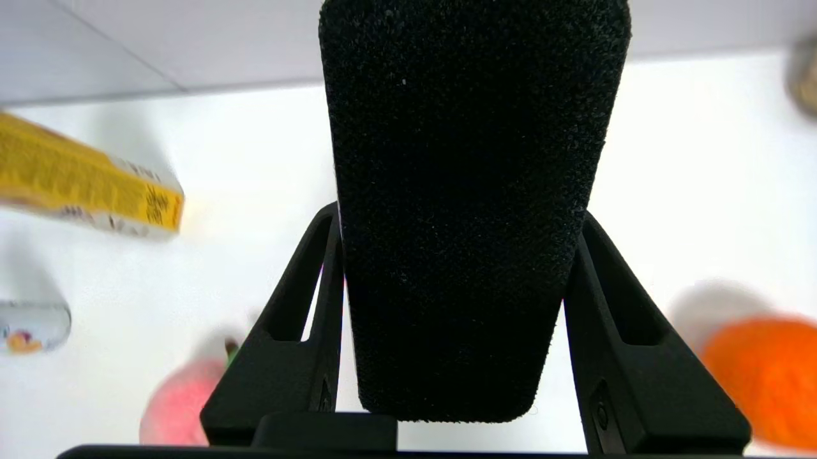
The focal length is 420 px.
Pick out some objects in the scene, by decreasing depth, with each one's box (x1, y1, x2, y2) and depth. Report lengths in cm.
- yellow box: [0, 113, 184, 237], 29.4 cm
- orange fruit: [702, 317, 817, 451], 21.7 cm

